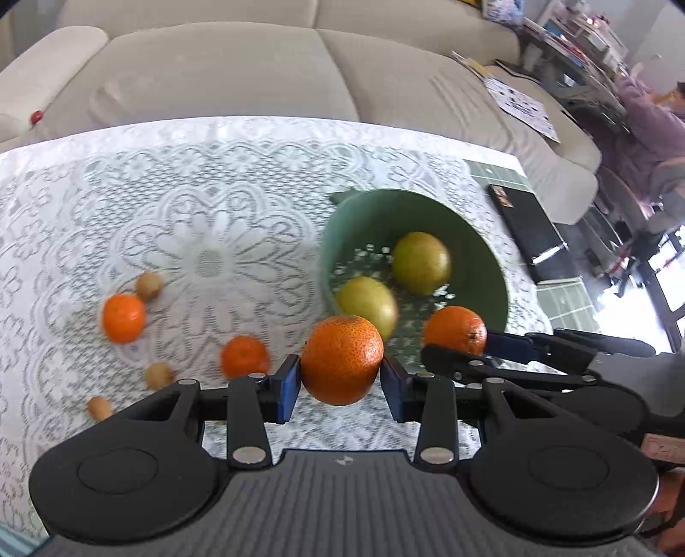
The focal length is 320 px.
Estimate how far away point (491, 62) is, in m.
1.072
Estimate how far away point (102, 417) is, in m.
0.201
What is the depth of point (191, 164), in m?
0.378
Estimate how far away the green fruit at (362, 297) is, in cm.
28.5
